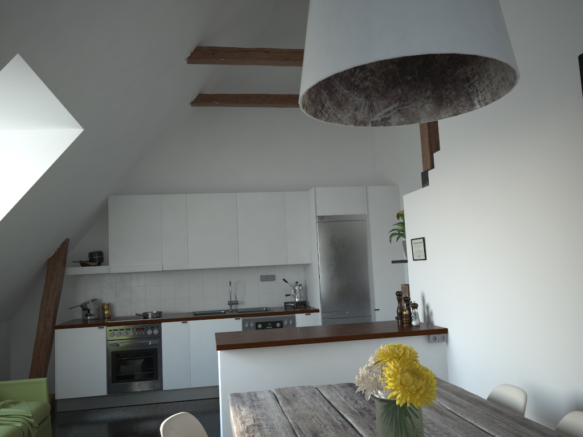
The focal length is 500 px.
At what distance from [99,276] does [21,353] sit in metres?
1.25

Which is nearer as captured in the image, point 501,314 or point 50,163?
point 501,314

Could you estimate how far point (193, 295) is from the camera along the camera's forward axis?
6.42m

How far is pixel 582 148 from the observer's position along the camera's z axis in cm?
233

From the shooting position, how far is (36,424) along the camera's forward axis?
3693 millimetres

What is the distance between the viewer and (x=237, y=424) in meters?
2.08

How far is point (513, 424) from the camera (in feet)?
6.27

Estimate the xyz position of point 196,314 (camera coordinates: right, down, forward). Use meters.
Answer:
(-1.20, 1.21, 6.34)

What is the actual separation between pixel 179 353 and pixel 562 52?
15.3 ft

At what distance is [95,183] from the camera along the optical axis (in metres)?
5.22

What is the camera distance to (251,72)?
6.85 meters

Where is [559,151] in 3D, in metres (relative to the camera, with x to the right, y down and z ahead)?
(1.32, -0.33, 2.48)

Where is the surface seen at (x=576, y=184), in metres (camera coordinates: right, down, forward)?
(1.34, -0.16, 2.38)

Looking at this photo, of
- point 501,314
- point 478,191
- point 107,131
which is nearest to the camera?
point 501,314

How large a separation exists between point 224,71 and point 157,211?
2064mm

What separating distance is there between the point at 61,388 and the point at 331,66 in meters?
5.21

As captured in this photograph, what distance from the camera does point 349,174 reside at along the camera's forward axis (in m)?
6.93

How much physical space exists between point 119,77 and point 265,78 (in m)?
3.24

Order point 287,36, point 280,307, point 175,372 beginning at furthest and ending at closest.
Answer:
point 287,36, point 280,307, point 175,372

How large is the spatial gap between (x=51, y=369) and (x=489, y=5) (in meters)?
6.25

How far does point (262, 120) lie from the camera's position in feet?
22.3

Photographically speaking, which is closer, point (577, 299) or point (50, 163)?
point (577, 299)

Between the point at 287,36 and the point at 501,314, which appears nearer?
the point at 501,314
